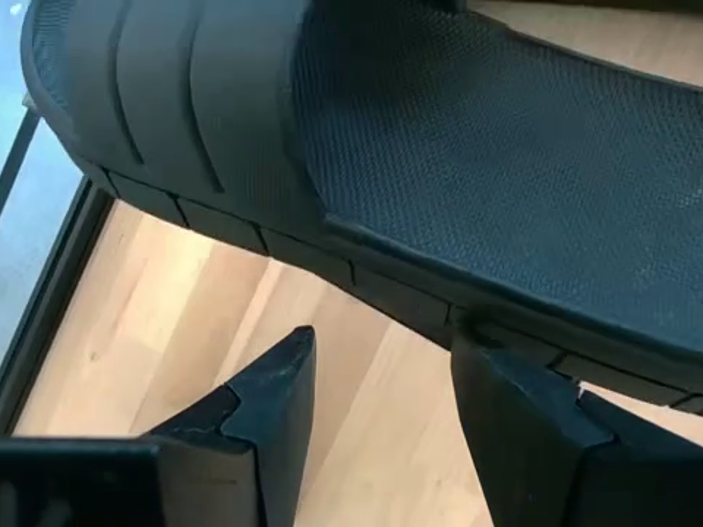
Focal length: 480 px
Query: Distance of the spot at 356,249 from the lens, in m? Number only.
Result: 0.098
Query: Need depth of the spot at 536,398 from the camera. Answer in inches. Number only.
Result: 2.8
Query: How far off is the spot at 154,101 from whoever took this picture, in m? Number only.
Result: 0.092
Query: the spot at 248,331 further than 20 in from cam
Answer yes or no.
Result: no
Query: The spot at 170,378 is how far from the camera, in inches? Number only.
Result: 13.2
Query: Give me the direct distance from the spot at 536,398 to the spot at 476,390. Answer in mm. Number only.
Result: 11
